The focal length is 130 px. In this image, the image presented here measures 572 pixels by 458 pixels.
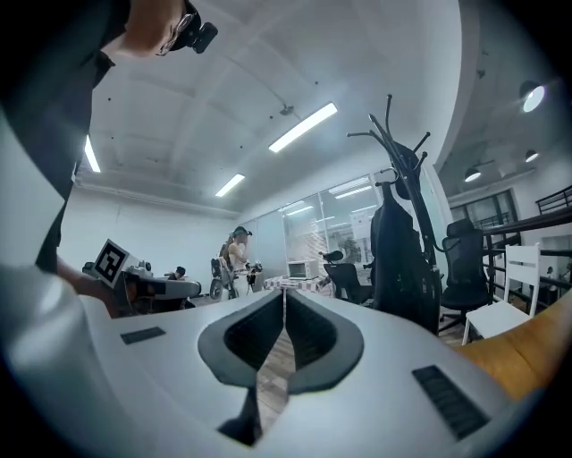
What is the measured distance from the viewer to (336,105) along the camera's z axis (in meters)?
1.784

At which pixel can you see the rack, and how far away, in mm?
(394, 143), 436 mm

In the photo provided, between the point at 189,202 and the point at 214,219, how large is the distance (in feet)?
3.107

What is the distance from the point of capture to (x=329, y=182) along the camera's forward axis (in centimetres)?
258.7

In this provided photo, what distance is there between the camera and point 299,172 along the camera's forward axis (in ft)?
10.212

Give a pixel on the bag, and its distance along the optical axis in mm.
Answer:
(398,259), 352 mm

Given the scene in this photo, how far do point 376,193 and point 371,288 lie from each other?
1.514m

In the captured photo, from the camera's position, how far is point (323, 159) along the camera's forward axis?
2.730m

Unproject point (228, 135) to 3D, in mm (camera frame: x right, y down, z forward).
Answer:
(-1251, -1895, 2431)

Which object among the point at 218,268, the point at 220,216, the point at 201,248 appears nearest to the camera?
the point at 218,268

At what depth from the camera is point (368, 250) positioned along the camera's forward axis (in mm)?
2020

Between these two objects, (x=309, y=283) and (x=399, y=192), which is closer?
(x=399, y=192)

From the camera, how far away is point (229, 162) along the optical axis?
3189mm

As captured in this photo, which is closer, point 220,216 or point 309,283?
point 309,283

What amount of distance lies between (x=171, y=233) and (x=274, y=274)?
312.4cm

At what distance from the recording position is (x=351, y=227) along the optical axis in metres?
2.255

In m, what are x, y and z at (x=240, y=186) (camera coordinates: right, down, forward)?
(-1.475, -1.219, 4.081)

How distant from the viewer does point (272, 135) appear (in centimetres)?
253.1

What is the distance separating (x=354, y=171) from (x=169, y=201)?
4743mm
